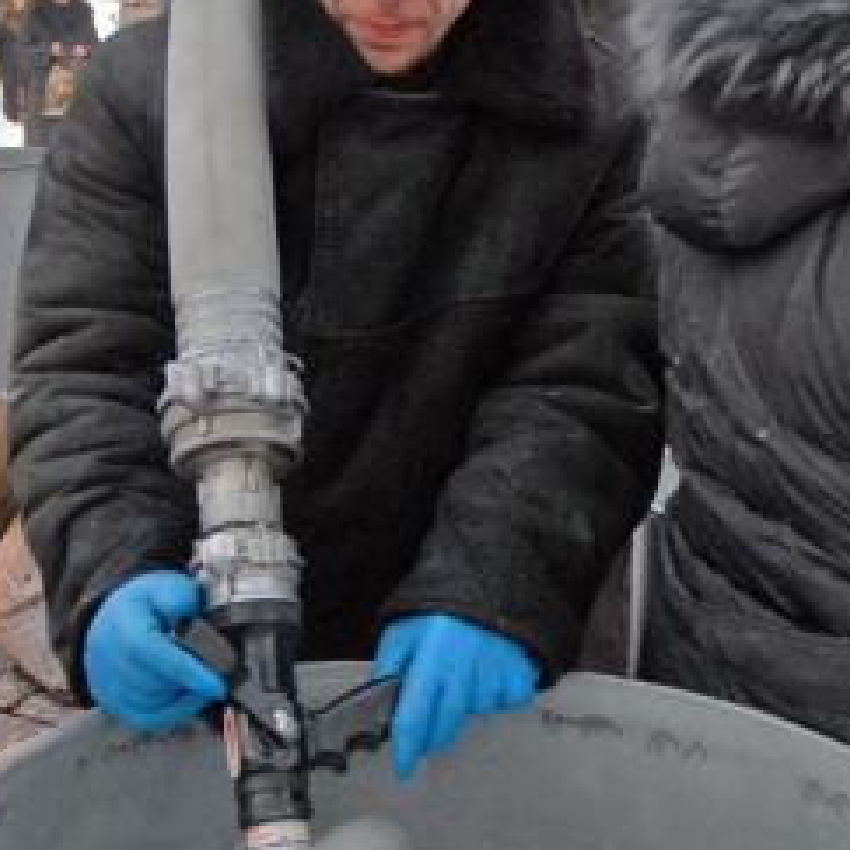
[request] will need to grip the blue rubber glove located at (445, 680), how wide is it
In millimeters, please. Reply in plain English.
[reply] Width-wise, the blue rubber glove located at (445, 680) comes in at 100 millimeters.
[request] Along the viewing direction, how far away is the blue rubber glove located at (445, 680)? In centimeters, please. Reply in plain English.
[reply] The distance between the lens and the blue rubber glove located at (445, 680) is 261.9 centimeters.
